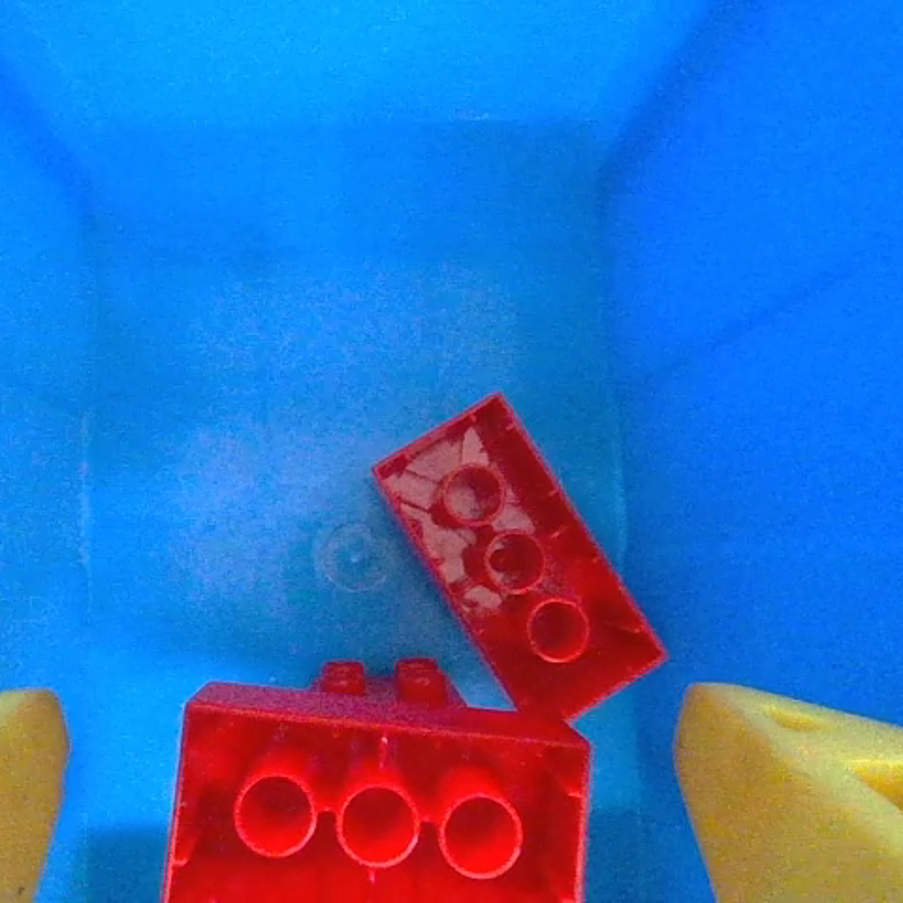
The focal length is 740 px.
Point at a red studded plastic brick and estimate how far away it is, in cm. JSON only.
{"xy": [559, 629], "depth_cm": 14.9}
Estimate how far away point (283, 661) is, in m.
0.170
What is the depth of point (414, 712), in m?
0.122
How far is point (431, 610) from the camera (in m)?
0.171
